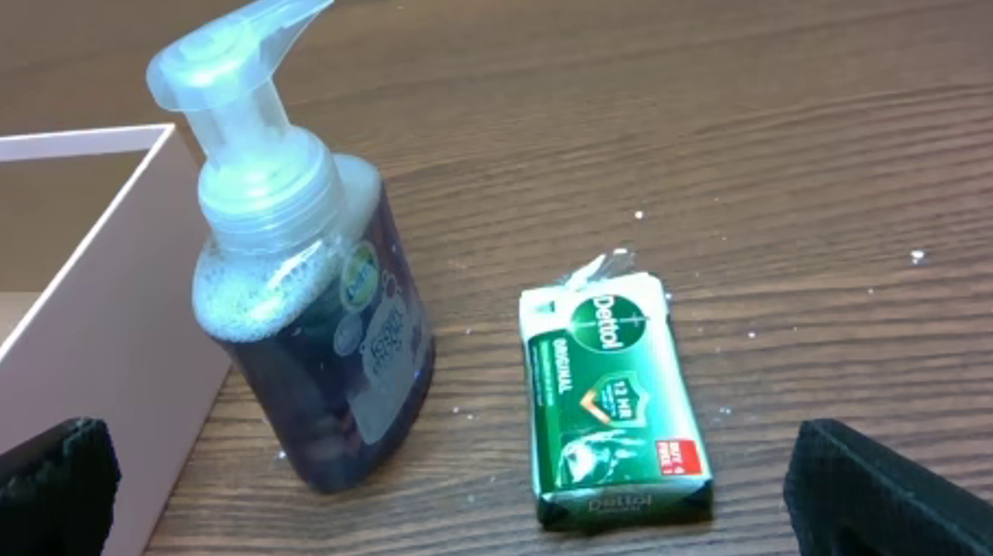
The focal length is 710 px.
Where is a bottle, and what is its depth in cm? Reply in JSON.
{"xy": [308, 306], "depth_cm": 21.2}
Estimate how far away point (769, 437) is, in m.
0.245
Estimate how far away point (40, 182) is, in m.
0.347
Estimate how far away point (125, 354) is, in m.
0.251
